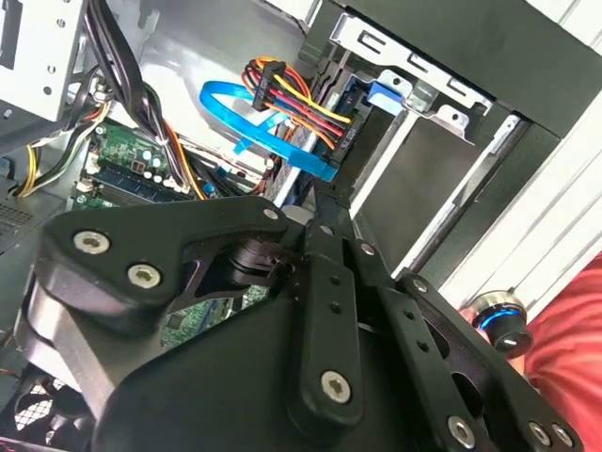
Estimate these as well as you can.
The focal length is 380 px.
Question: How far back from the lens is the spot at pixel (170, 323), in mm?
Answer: 420

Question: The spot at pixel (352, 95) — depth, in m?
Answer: 0.189

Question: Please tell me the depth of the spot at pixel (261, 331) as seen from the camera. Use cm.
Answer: 7.6

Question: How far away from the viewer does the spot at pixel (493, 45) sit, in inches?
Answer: 6.2

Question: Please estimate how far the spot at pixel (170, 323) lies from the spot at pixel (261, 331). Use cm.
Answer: 38.2

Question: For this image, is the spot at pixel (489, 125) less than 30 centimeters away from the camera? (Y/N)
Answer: Y

